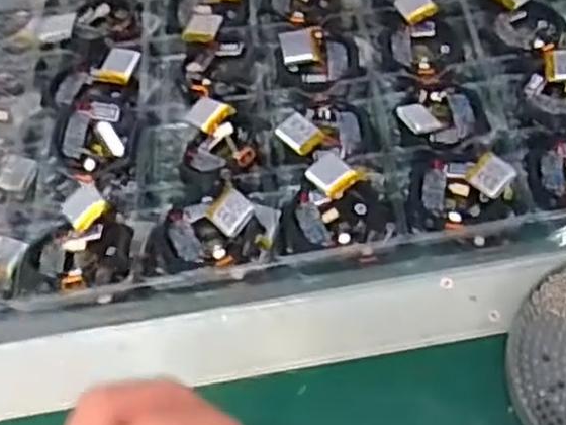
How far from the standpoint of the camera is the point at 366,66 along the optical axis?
0.453 meters

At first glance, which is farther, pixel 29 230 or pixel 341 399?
pixel 29 230

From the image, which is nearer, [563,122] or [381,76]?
[563,122]

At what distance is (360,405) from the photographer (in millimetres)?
352

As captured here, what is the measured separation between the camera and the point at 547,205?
0.378 metres

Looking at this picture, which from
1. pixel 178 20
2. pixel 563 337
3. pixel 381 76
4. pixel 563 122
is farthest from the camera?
pixel 178 20

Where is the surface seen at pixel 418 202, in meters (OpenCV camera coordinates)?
(0.077, -0.005, 0.395)

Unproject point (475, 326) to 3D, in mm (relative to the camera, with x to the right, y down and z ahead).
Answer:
(102, 60, 369)

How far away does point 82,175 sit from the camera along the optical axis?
43.6cm

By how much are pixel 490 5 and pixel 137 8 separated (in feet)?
0.778

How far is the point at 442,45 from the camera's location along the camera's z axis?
459mm

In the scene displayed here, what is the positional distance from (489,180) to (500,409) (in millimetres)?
120

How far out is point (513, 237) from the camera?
0.386 m

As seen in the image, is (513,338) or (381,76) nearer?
(513,338)

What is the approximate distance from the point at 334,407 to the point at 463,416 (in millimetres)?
63

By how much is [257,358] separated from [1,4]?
34.6 cm

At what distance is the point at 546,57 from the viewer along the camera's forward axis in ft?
1.391

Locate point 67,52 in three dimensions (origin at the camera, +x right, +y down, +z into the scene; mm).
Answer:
(-138, -106, 492)

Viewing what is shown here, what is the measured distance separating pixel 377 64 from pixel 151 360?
22.2cm

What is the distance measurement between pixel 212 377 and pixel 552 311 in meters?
0.174

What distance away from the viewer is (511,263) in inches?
15.18

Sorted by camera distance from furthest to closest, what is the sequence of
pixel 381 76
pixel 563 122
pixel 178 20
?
1. pixel 178 20
2. pixel 381 76
3. pixel 563 122

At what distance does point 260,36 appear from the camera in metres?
0.471
